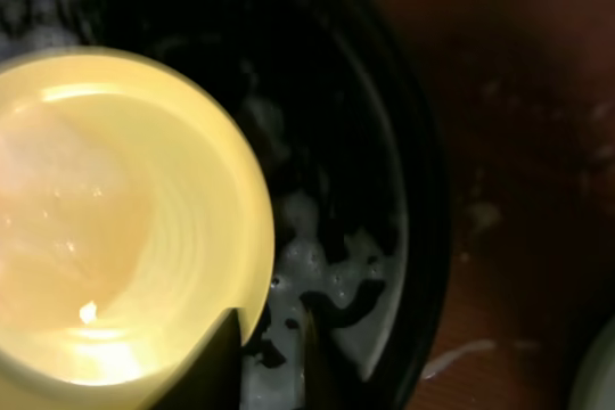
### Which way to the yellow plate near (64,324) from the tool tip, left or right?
left

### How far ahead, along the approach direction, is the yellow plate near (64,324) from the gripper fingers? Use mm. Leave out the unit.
77

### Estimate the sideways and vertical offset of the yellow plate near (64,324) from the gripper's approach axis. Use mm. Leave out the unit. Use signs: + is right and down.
[-107, 67]

